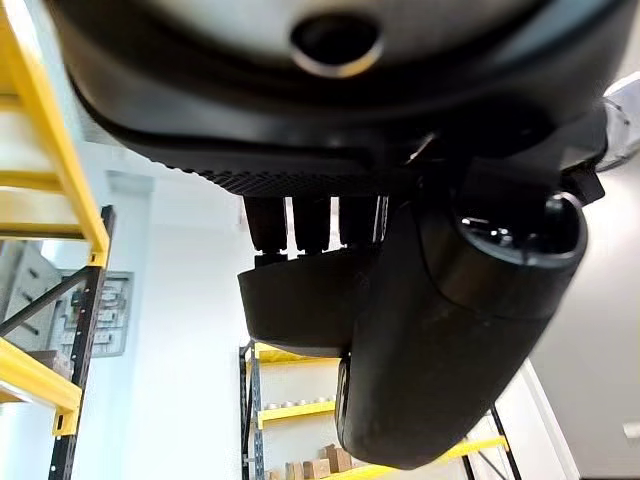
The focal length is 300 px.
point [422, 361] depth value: 7 centimetres
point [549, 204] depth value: 6 centimetres
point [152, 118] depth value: 6 centimetres
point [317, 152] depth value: 6 centimetres
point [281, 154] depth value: 6 centimetres
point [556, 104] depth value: 5 centimetres
